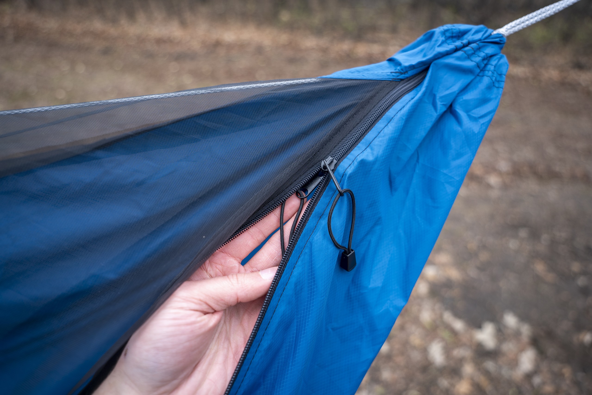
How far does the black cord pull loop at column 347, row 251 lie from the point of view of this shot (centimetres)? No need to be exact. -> 24 centimetres
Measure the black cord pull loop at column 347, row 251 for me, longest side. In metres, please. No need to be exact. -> 0.07 metres
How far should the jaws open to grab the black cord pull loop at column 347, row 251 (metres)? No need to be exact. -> 0.02 metres
